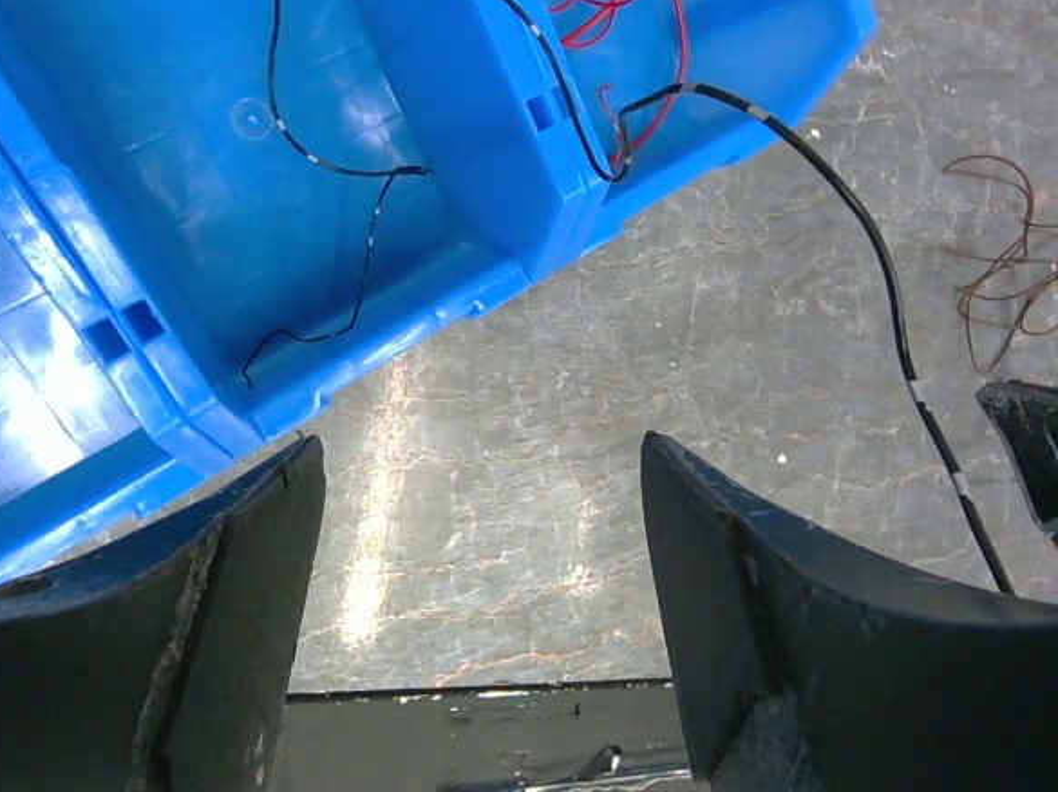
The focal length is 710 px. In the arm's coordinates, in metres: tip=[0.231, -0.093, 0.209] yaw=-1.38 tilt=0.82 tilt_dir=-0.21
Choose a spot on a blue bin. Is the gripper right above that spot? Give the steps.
Blue bin: at (100, 49)
Going straight down, the gripper lands at: (342, 365)
Gap right in the picture: about -0.083 m
Gap up in the picture: about 0.124 m
Picture right, in the arm's axes = (cos(yaw), sin(yaw)) = (cos(-1.38), sin(-1.38)) = (0.190, -0.982)
Picture up, in the arm's axes = (-sin(yaw), cos(yaw)) = (0.982, 0.190)
Move = gap right * picture right + gap up * picture up = -0.083 * (0.190, -0.982) + 0.124 * (0.982, 0.190) = (0.106, 0.105) m
New position = tip + move = (0.231, -0.093) + (0.106, 0.105) = (0.337, 0.012) m
Distance to move = sqrt(0.106^2 + 0.105^2) = 0.149 m
Lined up (within 0.02 m)? 0.149 >= 0.02, so no
